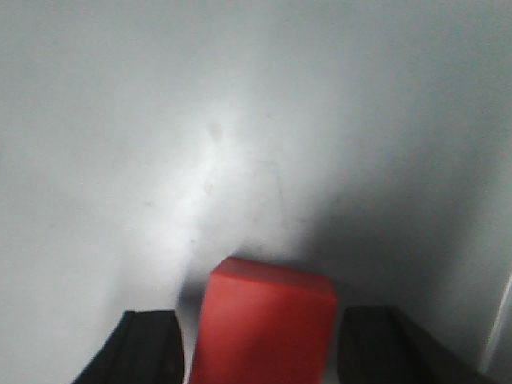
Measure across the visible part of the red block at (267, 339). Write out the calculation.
True span ≈ 3.4 cm
Edges: (199, 325), (326, 352)
Span in the image = sqrt((326 - 199)^2 + (352 - 325)^2) = 130 px
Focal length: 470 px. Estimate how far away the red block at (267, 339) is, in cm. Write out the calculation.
Depth = focal length * true span / span in the image = 470 * 3.4 / 130 = 12.3 cm
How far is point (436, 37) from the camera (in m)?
0.15
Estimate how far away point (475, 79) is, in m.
0.15
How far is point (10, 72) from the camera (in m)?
0.17
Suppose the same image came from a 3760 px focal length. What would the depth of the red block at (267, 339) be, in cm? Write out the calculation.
Depth = focal length * true span / span in the image = 3760 * 3.4 / 130 = 98.3 cm
